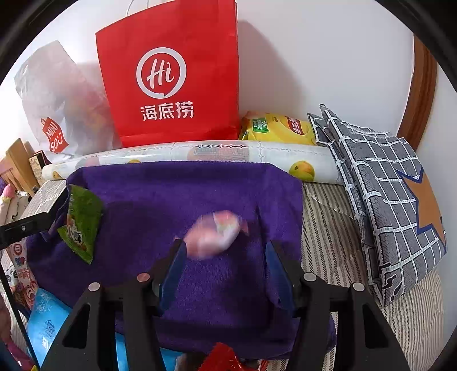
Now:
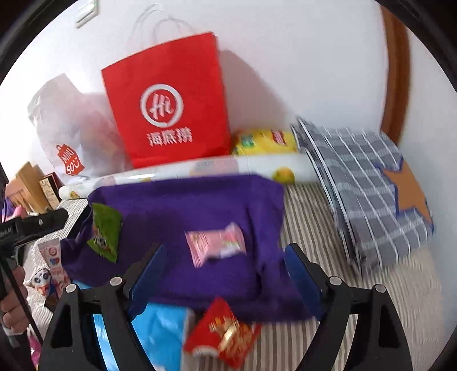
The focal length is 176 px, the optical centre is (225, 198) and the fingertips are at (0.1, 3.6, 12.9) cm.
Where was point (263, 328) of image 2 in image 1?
[270, 366]
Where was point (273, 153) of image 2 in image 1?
[290, 142]
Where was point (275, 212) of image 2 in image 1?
[293, 215]
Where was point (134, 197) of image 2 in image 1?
[119, 181]
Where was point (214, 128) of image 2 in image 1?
[221, 103]
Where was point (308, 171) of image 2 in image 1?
[330, 169]
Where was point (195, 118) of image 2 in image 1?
[199, 89]
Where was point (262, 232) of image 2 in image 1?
[275, 239]
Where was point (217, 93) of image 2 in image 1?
[229, 61]
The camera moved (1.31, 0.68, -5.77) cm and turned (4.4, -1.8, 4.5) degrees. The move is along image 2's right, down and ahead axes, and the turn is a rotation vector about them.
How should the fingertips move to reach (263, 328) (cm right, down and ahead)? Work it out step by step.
Match in image 1: (270, 366)
Lens distortion: too large to triangulate
Estimated depth ~ 14.0 cm
Right of the camera ~ 3.8 cm
Down from the camera ~ 13.2 cm
From the fingertips = (right, down, depth) - fingertips = (3.8, 13.2, 14.0) - (0.1, 3.6, 12.9) = (3.7, 9.6, 1.1) cm
Between the fingers? no
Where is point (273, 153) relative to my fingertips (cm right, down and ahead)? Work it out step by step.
Match in image 1: (290, 142)
Lens distortion: too large to triangulate
Estimated depth ~ 32.4 cm
Right of the camera ~ 9.3 cm
Down from the camera ~ -8.7 cm
From the fingertips = (right, down, depth) - fingertips = (9.3, -8.7, 32.4) - (0.1, 3.6, 12.9) = (9.2, -12.3, 19.5) cm
Between the fingers? no
